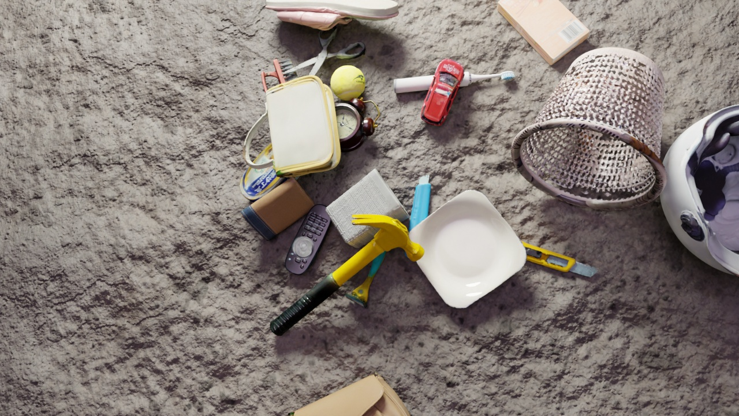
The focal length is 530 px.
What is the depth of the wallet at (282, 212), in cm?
96.0
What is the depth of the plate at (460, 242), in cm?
90.1
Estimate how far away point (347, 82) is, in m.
0.968
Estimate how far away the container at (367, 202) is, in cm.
92.9
